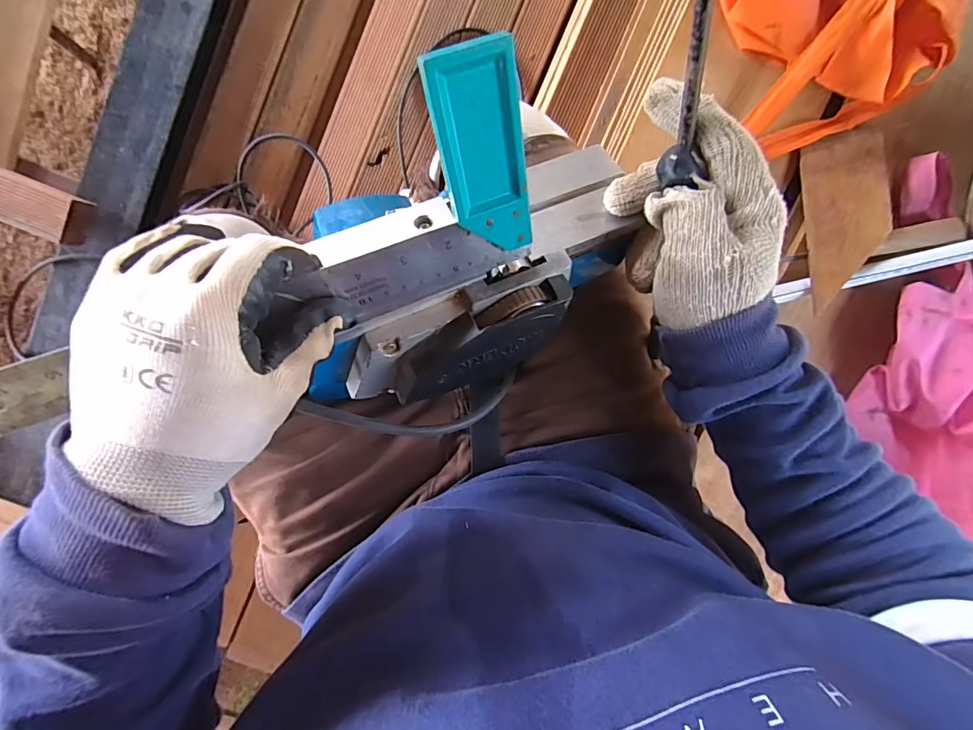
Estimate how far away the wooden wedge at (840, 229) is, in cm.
48.4
